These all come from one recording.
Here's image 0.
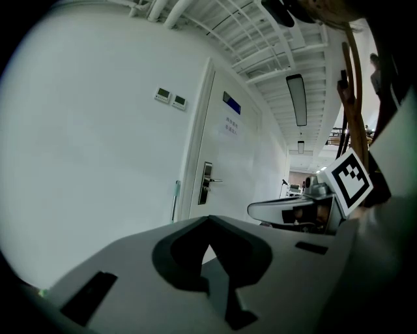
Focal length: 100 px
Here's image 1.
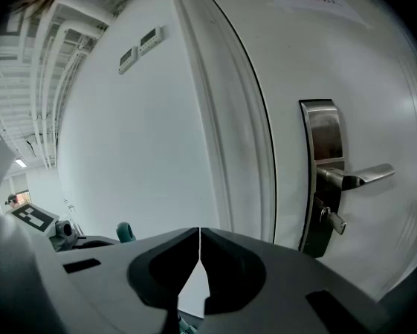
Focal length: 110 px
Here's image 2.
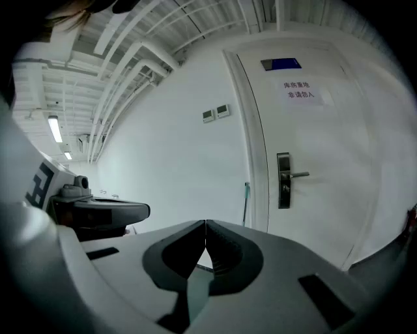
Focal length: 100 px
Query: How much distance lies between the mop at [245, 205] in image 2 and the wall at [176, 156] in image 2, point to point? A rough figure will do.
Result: Best guess: 26 in.
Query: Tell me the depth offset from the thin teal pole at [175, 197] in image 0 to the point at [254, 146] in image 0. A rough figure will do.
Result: My estimate is 27 in.
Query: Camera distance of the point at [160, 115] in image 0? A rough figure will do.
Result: The camera is 19 in from the point at [160, 115] in image 0.
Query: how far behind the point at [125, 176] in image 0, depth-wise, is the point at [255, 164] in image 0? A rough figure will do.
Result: Roughly 37 in farther from the camera.
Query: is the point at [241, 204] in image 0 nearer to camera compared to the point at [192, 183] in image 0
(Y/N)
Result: N.
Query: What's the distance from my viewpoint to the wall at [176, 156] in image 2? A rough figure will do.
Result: Depth: 33 in.
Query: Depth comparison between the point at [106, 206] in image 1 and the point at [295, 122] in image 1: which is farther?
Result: Probably the point at [106, 206] in image 1.
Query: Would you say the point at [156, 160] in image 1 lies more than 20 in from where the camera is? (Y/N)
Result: N.
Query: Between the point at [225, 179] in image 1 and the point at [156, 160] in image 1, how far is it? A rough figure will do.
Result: My estimate is 7 in.
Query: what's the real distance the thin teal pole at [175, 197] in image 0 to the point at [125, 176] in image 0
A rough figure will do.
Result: 12 in or so.
